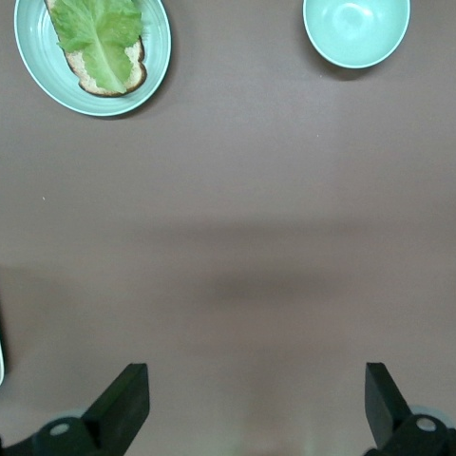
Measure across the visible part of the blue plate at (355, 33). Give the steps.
Physical size ≈ 12.2 cm
Edge pixels: (308, 34), (404, 34)
Size in the image = 404 - 308 = 96 px
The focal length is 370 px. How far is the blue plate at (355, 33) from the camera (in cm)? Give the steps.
Depth = focal length · physical size / size in the image = 370 · 12.2 / 96 = 47.0 cm
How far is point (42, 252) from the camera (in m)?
0.57
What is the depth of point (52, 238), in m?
0.56
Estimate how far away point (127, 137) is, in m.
0.53
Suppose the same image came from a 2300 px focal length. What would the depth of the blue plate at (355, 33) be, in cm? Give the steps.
Depth = focal length · physical size / size in the image = 2300 · 12.2 / 96 = 292.3 cm
